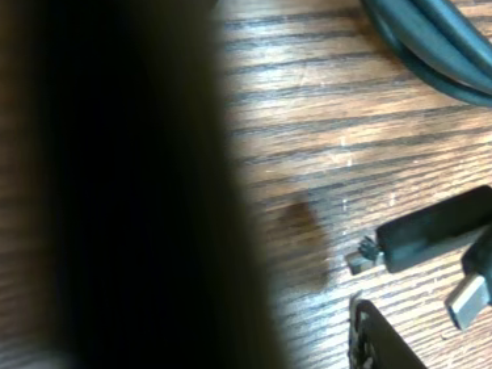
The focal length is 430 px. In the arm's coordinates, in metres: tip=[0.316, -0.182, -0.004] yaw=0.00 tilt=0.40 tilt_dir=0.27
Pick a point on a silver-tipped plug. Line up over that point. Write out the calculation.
Silver-tipped plug: pixel (467, 300)
Spot straight below the gripper: (293, 299)
Error right in the picture ≈ 0.014 m
Error up in the picture ≈ 0.024 m
Picture right, in the arm's axes = (cos(yaw), sin(yaw)) = (cos(0.00), sin(0.00)) = (1.000, 0.000)
Picture up, in the arm's axes = (-sin(yaw), cos(yaw)) = (0.000, 1.000)
Move = error right * picture right + error up * picture up = 0.014 * (1.000, 0.000) + 0.024 * (0.000, 1.000) = (0.014, 0.024) m
New position = tip + move = (0.316, -0.182) + (0.014, 0.024) = (0.330, -0.158) m
Length of the move = sqrt(0.014^2 + 0.024^2) = 0.028 m
Lined up before the move (within 0.02 m)? 0.028 >= 0.02, so no
